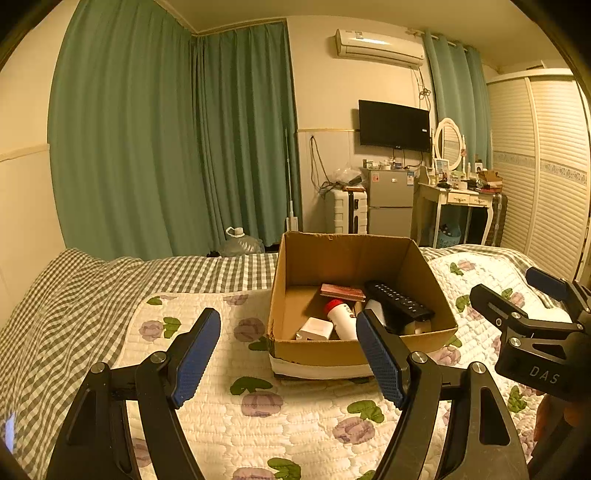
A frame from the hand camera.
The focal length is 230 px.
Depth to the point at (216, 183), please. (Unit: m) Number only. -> 2.08
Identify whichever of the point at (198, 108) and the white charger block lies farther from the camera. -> point at (198, 108)
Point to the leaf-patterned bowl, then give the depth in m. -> not in frame
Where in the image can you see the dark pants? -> can't see any dark pants
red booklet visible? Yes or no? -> yes
